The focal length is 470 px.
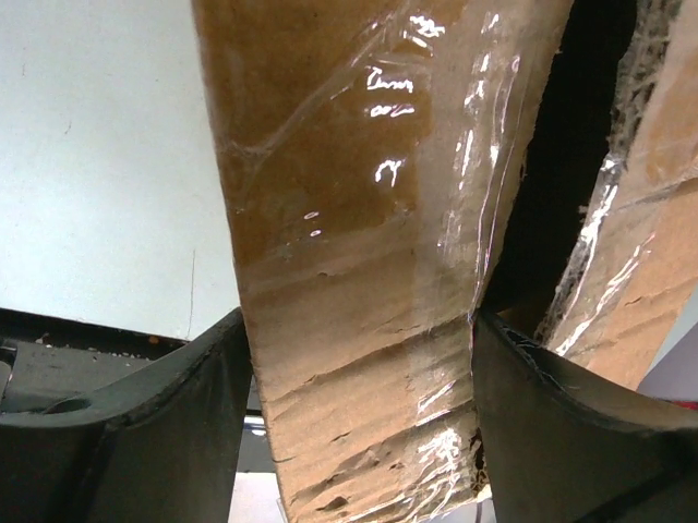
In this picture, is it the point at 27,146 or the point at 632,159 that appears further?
the point at 27,146

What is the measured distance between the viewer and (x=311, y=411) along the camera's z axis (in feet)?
0.418

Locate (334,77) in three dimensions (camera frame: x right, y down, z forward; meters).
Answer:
(-0.002, -0.032, 0.081)

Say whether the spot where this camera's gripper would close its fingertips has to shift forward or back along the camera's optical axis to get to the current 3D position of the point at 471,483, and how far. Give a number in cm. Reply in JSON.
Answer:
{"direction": "forward", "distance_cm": 4.3}

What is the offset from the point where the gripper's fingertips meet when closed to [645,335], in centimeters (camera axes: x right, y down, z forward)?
(10.6, 1.0, 2.0)

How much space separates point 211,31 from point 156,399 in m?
0.059

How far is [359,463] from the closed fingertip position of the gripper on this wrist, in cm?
4.8

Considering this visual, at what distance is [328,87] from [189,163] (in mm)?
214

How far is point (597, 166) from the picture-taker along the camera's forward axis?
11.0 centimetres

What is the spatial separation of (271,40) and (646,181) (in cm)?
10.0

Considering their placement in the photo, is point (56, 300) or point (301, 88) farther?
point (56, 300)

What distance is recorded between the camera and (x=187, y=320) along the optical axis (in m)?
0.335

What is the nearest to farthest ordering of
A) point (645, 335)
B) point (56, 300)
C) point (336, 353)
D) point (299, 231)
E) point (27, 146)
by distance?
point (299, 231)
point (336, 353)
point (645, 335)
point (27, 146)
point (56, 300)

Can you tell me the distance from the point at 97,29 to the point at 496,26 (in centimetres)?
21.2

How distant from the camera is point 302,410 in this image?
126 mm

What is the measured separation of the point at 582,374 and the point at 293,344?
6.3 centimetres

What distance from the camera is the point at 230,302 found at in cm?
34.0

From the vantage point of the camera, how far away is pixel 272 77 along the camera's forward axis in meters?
0.077

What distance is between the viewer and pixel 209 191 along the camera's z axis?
0.289m

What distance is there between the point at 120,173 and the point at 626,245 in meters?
0.250

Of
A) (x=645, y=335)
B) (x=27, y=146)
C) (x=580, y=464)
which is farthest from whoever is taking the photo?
(x=27, y=146)

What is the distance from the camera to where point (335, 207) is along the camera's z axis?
0.313ft

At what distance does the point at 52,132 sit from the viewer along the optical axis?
24.3 cm

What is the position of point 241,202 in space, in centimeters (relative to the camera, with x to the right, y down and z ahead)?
(-2.0, -1.1, 8.7)

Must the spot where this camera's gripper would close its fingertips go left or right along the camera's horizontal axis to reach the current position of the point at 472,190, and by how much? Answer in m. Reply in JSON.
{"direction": "right", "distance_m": 0.024}

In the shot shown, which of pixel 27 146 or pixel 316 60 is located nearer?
pixel 316 60

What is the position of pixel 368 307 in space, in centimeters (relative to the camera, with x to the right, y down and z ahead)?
(0.5, 1.1, 11.4)
